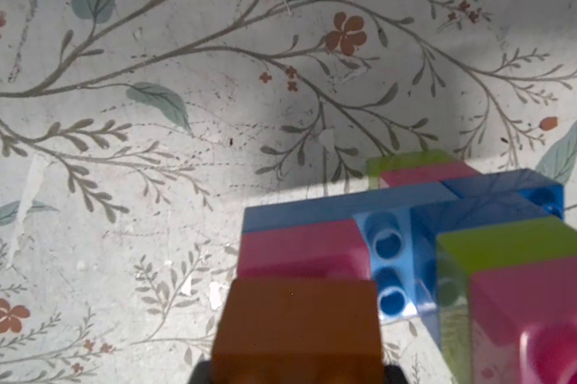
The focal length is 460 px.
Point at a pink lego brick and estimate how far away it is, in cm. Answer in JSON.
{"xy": [322, 249], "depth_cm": 11.3}
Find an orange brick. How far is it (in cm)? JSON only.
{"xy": [295, 352], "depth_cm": 8.3}
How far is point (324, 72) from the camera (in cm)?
18.0
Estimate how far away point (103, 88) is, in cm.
16.8
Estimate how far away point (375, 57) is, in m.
0.182
